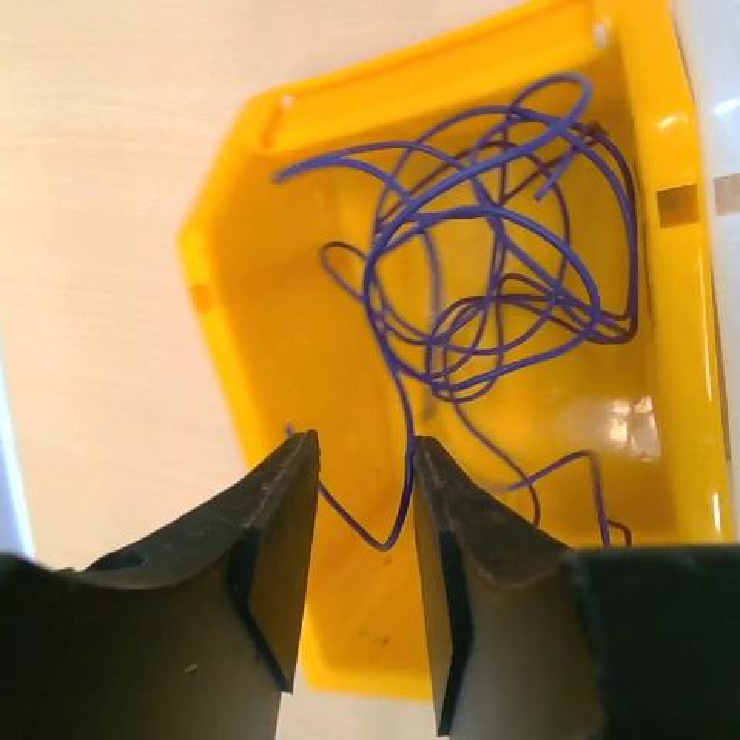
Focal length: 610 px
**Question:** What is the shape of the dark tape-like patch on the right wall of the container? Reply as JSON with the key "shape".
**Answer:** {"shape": "rectangle"}

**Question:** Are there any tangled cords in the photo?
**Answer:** Yes, there are tangled purple-blue cords in the photo.

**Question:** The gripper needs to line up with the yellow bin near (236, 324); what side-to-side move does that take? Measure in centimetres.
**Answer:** 3.5 to the left

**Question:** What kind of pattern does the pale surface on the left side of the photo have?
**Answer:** Light wood grain

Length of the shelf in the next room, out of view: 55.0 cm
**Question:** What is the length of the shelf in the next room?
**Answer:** 55.0 cm

